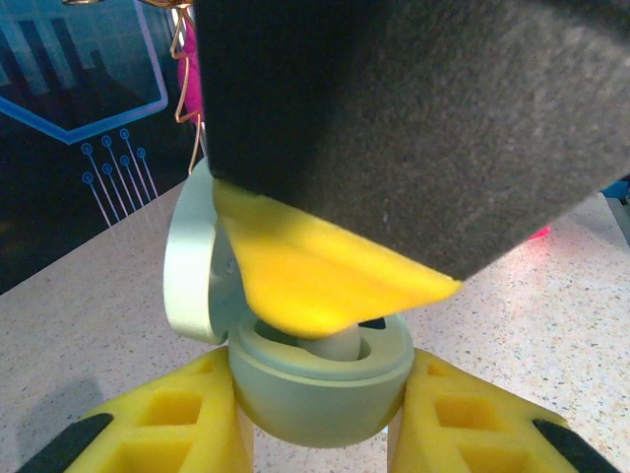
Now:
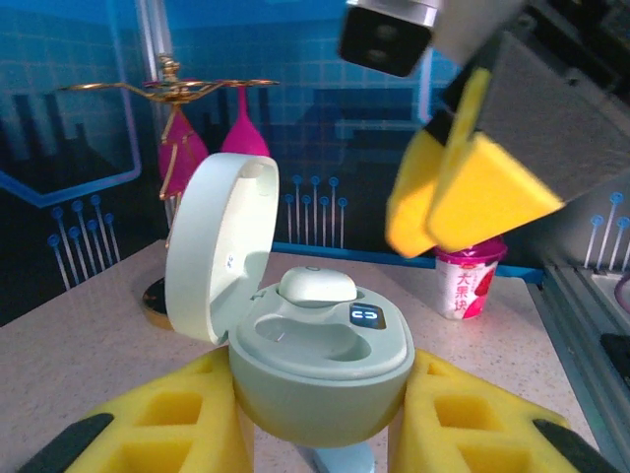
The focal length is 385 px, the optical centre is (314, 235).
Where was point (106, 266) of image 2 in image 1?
[145, 202]
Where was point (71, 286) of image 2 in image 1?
[112, 222]
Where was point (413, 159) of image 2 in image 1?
moved
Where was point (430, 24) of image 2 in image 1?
out of view
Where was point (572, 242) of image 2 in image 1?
out of view
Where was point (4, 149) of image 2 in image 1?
[20, 83]
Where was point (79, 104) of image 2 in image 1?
[90, 28]
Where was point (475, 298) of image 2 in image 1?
hidden
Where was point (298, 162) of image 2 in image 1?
hidden
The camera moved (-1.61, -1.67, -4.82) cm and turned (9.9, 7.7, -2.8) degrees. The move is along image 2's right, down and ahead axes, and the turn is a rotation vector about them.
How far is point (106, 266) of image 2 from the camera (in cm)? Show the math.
Match in image 1: (145, 202)
Lens distortion: small
Without the rotation = (145, 202) rotated by (-9.9, -7.7, 2.8) degrees = (80, 259)
Parallax in x = 80 - 106 = -26 px
Pixels from centre = 80 - 314 = -234 px
Depth = (focal length * move right - pixels from centre * move ahead) / parallax = (385 * (-1.61) - (-234) * (-4.82)) / (-26) = (-619.85 - 1127.88) / (-26) = -1747.73 / (-26) = 67.2 cm
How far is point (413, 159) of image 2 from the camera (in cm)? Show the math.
Match in image 1: it moved, so can't triangulate
Depth by eye ≈ 19.2 cm
